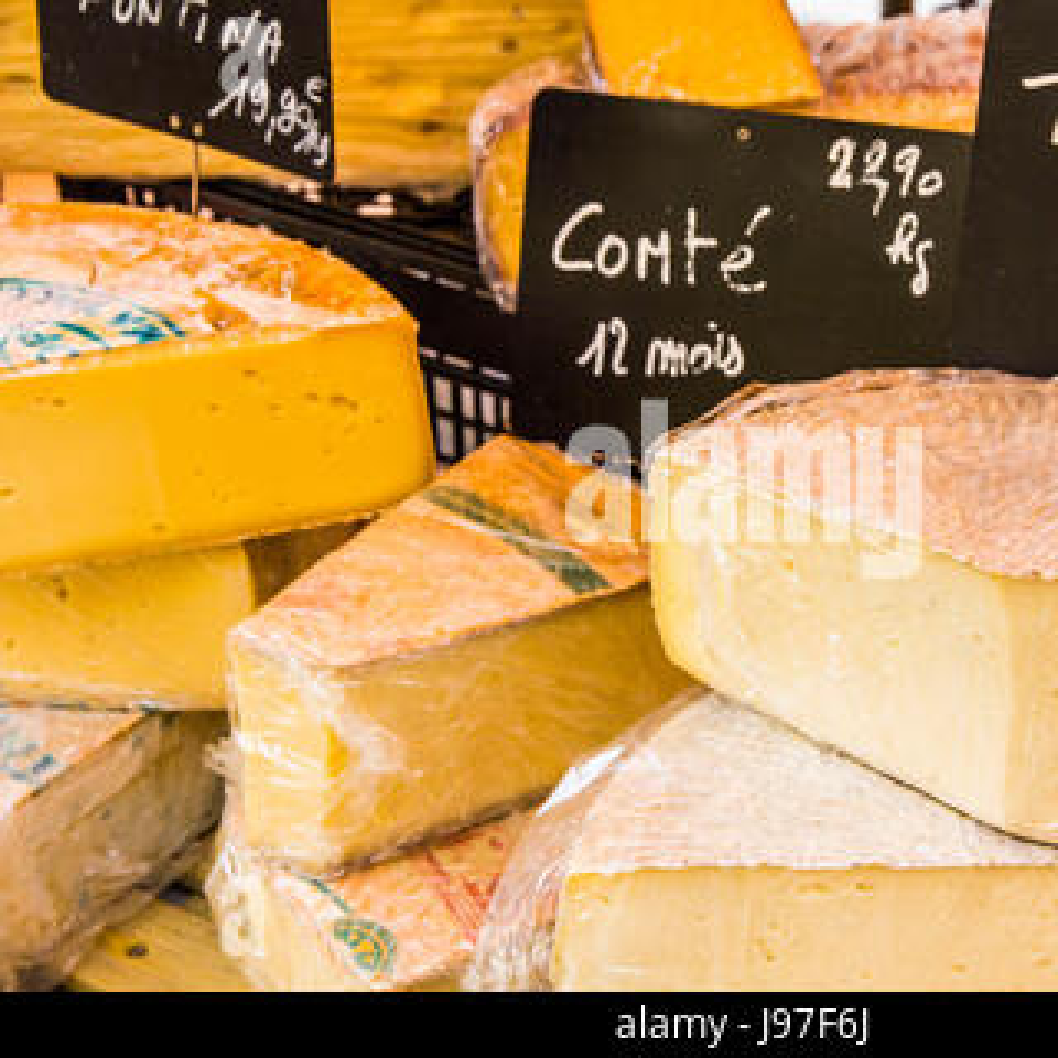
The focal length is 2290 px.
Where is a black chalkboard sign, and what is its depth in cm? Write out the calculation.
Location: (722, 256)
Opposite edges: (520, 295), (960, 216)
Span in the image = √((960 - 520)² + (295 - 216)²) = 447 px
Physical span ≈ 16.0 cm
Depth = focal length · physical span / span in the image = 2290 · 16.0 / 447 = 82.0 cm
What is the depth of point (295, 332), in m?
0.85
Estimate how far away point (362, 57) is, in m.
1.05
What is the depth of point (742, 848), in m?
0.74
